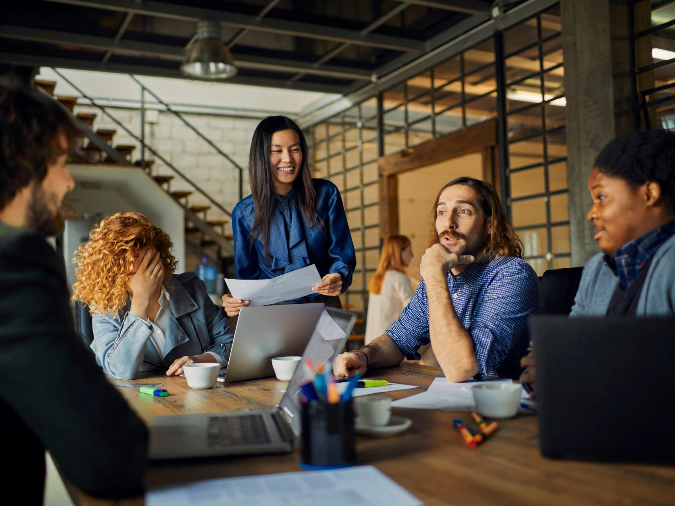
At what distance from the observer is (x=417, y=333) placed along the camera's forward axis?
181cm

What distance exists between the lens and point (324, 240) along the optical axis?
232 cm

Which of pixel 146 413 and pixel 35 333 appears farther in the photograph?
pixel 146 413

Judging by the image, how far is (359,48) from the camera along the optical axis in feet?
19.3

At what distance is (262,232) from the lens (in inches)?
89.2

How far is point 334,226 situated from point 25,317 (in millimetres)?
1716

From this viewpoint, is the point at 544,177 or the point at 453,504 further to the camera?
the point at 544,177

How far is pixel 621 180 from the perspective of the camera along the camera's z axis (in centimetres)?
118

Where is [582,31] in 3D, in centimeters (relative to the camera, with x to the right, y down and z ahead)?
(165, -149, 397)

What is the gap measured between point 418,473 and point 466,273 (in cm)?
104

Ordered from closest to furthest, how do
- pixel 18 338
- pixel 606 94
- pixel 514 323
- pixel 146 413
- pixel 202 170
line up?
pixel 18 338 → pixel 146 413 → pixel 514 323 → pixel 606 94 → pixel 202 170

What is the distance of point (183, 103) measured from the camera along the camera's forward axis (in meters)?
7.79

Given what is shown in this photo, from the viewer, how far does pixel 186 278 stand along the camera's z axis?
202 centimetres

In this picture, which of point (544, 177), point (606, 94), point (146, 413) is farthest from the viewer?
point (544, 177)

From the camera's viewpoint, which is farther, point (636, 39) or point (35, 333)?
point (636, 39)

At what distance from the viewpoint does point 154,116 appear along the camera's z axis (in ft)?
25.1

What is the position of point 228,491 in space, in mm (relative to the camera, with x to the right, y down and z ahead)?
(-134, 293, 720)

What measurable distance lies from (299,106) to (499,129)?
3.94 metres

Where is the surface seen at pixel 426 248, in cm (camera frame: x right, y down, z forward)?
(28, -1, 187)

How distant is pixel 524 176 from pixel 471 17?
1474 mm

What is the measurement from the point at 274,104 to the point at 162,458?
7720 mm

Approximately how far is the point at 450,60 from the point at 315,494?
5316 millimetres

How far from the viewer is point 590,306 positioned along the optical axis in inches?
55.9
